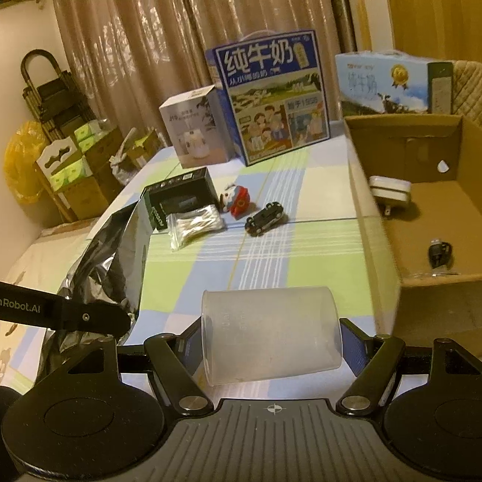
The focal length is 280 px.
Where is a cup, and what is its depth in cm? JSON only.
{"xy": [270, 333], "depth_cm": 12.4}
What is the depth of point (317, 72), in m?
0.508
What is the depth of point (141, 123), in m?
1.603
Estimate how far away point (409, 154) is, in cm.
39.9
